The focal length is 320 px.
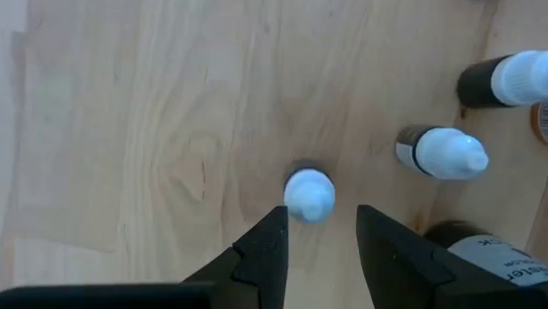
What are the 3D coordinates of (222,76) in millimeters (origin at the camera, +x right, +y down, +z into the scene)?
(-21, -33, 137)

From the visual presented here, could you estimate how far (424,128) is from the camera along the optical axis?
0.121 metres

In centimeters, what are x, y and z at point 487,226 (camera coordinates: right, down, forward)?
(9.7, 3.3, 13.8)

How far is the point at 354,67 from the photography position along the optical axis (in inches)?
5.22

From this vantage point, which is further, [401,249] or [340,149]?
[340,149]

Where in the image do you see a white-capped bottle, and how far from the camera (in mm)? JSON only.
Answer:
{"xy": [309, 193], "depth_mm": 107}

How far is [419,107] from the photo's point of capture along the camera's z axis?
13.3 cm

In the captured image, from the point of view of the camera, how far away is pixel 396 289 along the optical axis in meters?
0.072

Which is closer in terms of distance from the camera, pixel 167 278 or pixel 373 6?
pixel 373 6

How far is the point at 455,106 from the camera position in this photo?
0.132m

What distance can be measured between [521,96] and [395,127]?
46 mm

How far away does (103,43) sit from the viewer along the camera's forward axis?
138 millimetres

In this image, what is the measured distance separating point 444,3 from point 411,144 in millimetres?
60

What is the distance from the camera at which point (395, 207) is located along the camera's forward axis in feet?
0.459

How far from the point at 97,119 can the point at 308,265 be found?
4.51 inches

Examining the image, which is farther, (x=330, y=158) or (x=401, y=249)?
(x=330, y=158)

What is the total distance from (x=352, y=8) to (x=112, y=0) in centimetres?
9.9

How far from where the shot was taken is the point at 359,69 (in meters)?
0.132
